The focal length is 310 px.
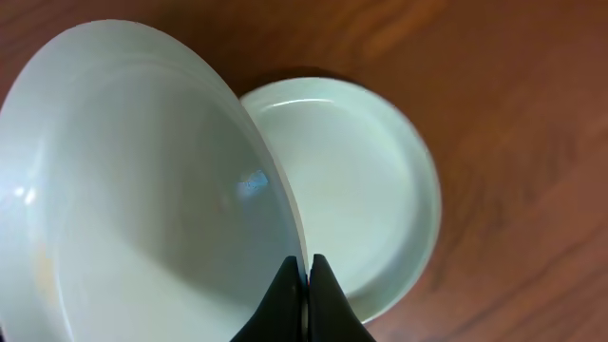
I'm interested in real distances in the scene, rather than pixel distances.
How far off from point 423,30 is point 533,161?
0.147 meters

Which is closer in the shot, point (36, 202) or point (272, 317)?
point (272, 317)

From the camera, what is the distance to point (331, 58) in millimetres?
265

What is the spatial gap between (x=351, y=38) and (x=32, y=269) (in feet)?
0.877

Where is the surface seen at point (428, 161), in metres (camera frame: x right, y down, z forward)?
(0.098, -0.007, 0.236)

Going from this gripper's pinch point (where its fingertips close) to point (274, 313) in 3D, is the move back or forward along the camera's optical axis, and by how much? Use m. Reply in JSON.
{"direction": "back", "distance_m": 0.033}

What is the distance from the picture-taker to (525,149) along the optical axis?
0.262 metres

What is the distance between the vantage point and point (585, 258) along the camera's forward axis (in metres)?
0.253

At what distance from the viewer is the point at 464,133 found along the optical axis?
0.261m

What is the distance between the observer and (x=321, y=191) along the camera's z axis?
9.77 inches

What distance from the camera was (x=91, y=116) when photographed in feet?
0.465

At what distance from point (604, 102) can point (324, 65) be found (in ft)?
0.819

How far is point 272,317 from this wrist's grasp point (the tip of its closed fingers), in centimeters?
3.5

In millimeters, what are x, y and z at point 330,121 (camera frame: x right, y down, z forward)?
(23, -39, 249)

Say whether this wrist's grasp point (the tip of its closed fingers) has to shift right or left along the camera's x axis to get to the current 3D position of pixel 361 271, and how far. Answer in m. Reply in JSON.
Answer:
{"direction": "right", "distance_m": 0.048}

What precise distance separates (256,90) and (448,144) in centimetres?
16.5

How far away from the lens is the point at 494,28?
0.898 feet

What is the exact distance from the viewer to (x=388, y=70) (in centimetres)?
26.5

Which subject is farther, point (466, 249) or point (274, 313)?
point (466, 249)

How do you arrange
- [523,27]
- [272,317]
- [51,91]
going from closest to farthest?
1. [272,317]
2. [51,91]
3. [523,27]

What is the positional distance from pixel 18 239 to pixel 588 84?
1.400 ft

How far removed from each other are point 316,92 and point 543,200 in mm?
212

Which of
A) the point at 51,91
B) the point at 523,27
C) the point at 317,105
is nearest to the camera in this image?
the point at 51,91

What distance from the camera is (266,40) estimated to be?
26.4cm

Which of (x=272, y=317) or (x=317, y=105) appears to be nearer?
(x=272, y=317)

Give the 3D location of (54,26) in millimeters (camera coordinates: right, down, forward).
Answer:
(-209, -122, 259)

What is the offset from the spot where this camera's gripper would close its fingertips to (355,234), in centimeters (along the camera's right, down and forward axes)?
(4.4, 1.7, 15.1)
